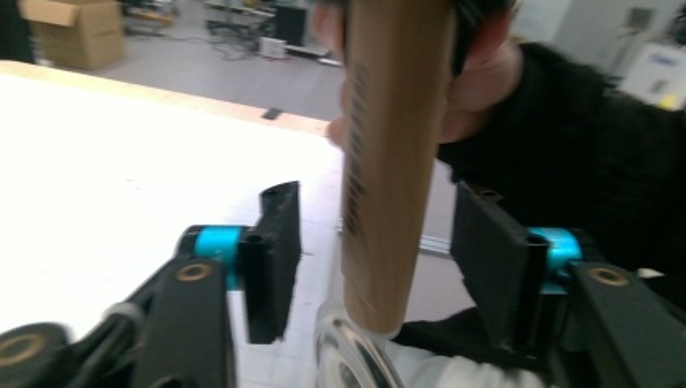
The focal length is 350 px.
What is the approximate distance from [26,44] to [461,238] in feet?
4.958

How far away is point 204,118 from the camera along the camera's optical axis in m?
0.487

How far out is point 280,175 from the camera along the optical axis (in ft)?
1.315

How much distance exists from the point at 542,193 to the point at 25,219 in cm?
39.3

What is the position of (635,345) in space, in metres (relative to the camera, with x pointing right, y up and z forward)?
(0.043, -0.022, 0.052)

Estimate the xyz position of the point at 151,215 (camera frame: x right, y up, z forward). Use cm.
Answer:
(-16.9, -1.9, 30.9)

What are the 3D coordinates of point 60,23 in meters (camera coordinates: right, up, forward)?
(-1.606, 0.971, 1.982)

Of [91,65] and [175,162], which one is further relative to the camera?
[91,65]

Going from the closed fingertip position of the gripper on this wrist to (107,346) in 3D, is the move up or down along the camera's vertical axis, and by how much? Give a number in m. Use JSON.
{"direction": "down", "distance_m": 0.018}

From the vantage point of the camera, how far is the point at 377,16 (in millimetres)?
89

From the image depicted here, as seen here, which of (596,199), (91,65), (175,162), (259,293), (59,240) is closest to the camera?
(259,293)

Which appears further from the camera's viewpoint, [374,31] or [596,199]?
[596,199]

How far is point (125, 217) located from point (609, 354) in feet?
1.104

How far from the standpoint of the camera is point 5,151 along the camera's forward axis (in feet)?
1.141

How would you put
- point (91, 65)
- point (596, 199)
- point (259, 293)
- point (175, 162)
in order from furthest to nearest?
point (91, 65)
point (175, 162)
point (596, 199)
point (259, 293)

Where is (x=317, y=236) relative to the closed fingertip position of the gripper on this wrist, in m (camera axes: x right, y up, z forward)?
(-0.033, -0.032, 0.211)

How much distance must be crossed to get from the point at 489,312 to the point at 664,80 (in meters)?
3.829

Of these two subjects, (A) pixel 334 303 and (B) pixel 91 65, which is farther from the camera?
(B) pixel 91 65

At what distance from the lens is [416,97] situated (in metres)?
0.095

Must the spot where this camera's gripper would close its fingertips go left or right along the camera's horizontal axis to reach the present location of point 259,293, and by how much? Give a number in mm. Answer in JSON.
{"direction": "left", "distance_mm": 28}

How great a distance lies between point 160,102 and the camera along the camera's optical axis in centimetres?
50.4

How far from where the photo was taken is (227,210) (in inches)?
13.07

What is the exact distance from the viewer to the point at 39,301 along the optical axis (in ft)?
0.738

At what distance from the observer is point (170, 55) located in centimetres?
264.1

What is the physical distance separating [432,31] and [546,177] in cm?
17.9

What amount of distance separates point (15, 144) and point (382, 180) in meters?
0.434

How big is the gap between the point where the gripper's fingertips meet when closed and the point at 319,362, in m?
0.149
